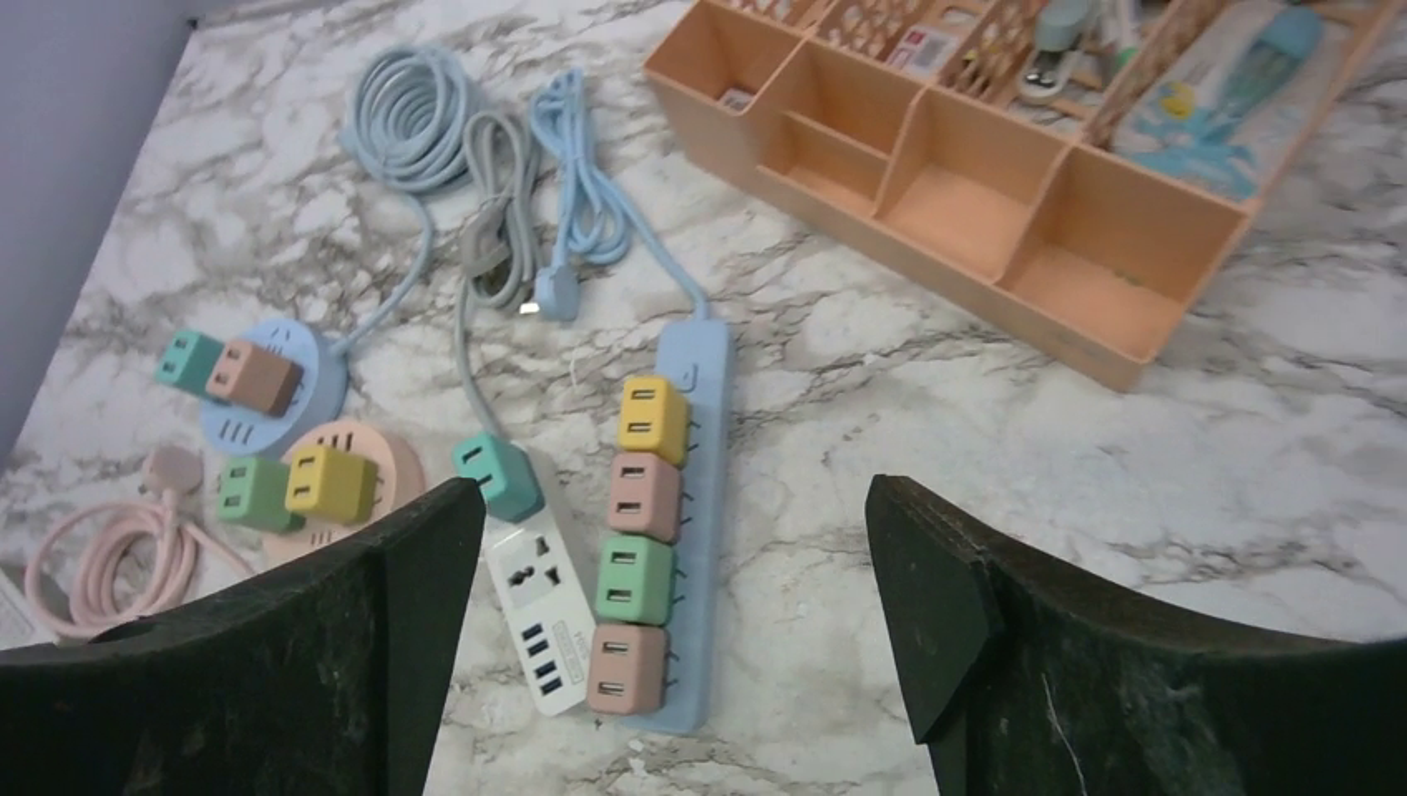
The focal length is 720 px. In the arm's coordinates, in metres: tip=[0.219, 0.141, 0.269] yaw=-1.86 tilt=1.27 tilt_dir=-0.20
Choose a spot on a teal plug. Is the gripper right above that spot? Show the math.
Teal plug: pixel (490, 460)
Spot straight below the gripper: (838, 611)
Error right in the image ≈ -0.169 m
Error up in the image ≈ 0.078 m
Image right, in the arm's axes = (cos(yaw), sin(yaw)) = (cos(-1.86), sin(-1.86)) = (-0.285, -0.958)
Image up, in the arm's axes = (-sin(yaw), cos(yaw)) = (0.958, -0.285)
Move = error right × image right + error up × image up = -0.169 × (-0.285, -0.958) + 0.078 × (0.958, -0.285) = (0.123, 0.140) m
Target = tip + move = (0.219, 0.141) + (0.123, 0.140) = (0.342, 0.281) m
Distance to move = √(0.123² + 0.140²) = 0.186 m
Lined up (within 0.02 m)? 0.186 ≥ 0.02, so no
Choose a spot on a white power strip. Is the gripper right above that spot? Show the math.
White power strip: pixel (535, 554)
Spot straight below the gripper: (838, 611)
Error right in the image ≈ -0.166 m
Error up in the image ≈ 0.036 m
Image right, in the arm's axes = (cos(yaw), sin(yaw)) = (cos(-1.86), sin(-1.86)) = (-0.285, -0.958)
Image up, in the arm's axes = (-sin(yaw), cos(yaw)) = (0.958, -0.285)
Move = error right × image right + error up × image up = -0.166 × (-0.285, -0.958) + 0.036 × (0.958, -0.285) = (0.082, 0.149) m
Target = tip + move = (0.219, 0.141) + (0.082, 0.149) = (0.301, 0.290) m
Distance to move = √(0.082² + 0.149²) = 0.170 m
Lined up (within 0.02 m)? 0.170 ≥ 0.02, so no
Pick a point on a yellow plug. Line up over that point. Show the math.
Yellow plug: pixel (657, 407)
Spot straight below the gripper: (838, 611)
Error right in the image ≈ -0.076 m
Error up in the image ≈ 0.098 m
Image right, in the arm's axes = (cos(yaw), sin(yaw)) = (cos(-1.86), sin(-1.86)) = (-0.285, -0.958)
Image up, in the arm's axes = (-sin(yaw), cos(yaw)) = (0.958, -0.285)
Move = error right × image right + error up × image up = -0.076 × (-0.285, -0.958) + 0.098 × (0.958, -0.285) = (0.116, 0.045) m
Target = tip + move = (0.219, 0.141) + (0.116, 0.045) = (0.335, 0.186) m
Distance to move = √(0.116² + 0.045²) = 0.124 m
Lined up before moving (within 0.02 m)? 0.124 ≥ 0.02, so no
